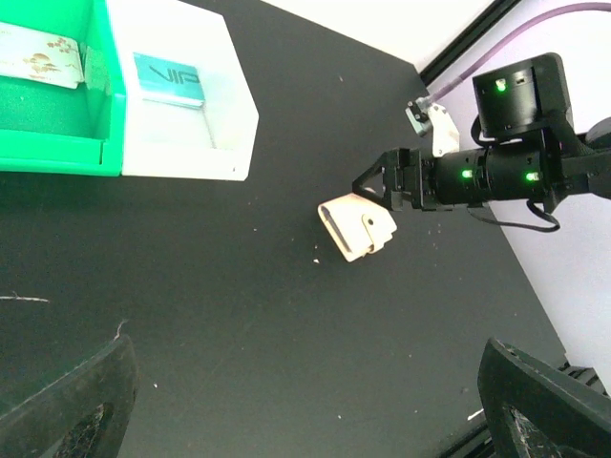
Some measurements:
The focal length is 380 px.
**Does the teal credit card located at column 168, row 81 come after or before the image centre in a right-to-left scan?**
After

**With x increasing toward the image's left edge, which of the teal credit card located at column 168, row 81 or the white credit card located at column 32, row 54 has the smaller x?**
The teal credit card

**If a grasp were aimed at the exact centre of this view, on which side of the gripper would the white credit card located at column 32, row 54 be, left or right?**
Left

